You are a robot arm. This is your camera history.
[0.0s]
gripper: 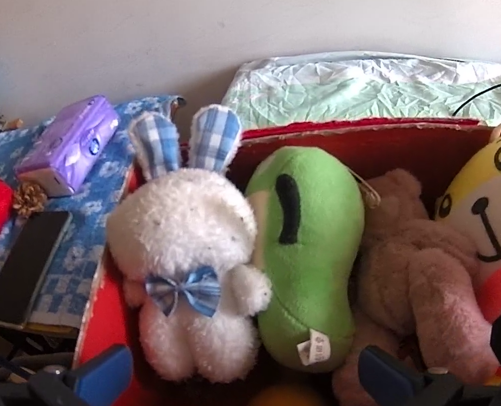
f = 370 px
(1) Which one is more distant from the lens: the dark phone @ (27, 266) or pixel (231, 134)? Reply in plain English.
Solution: The dark phone @ (27, 266), by depth.
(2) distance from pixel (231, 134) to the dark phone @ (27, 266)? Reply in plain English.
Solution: I'd say 31.5 centimetres.
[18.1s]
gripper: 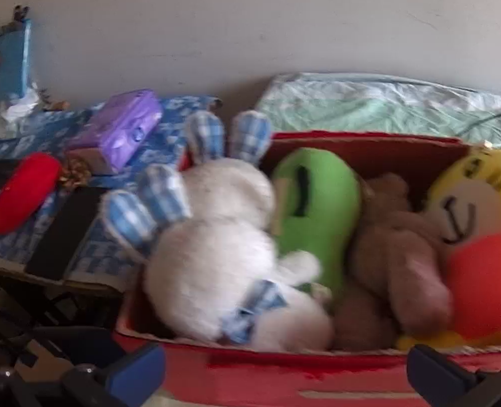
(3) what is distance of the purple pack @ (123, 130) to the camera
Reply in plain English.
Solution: 54.4 centimetres from the camera.
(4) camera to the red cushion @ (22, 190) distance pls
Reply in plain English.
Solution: The depth is 48.7 centimetres.
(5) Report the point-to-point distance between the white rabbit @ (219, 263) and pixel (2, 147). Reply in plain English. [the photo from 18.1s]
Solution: That's roughly 81.8 centimetres.
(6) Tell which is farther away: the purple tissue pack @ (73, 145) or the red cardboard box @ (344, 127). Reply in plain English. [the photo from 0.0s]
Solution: I'd go with the purple tissue pack.
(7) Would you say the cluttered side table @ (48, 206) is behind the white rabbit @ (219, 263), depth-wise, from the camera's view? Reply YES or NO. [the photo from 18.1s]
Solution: YES
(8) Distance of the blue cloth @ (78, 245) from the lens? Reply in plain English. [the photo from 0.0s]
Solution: That's 39.7 centimetres.
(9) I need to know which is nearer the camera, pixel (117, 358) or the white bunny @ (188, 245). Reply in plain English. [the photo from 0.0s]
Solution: That would be pixel (117, 358).
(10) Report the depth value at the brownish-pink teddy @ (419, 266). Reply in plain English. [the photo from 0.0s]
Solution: That's 17.6 centimetres.
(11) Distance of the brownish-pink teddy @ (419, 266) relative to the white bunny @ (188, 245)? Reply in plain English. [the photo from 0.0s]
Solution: Approximately 11.7 centimetres.
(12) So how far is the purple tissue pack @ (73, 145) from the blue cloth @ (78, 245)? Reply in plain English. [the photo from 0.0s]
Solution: Estimated: 14.6 centimetres.
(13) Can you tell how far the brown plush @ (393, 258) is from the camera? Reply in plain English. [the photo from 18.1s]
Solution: 23.1 centimetres from the camera.
